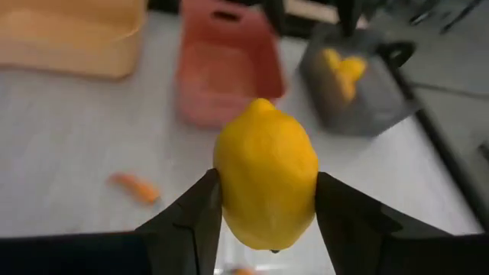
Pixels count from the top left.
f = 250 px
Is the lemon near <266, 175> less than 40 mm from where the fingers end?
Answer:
Yes
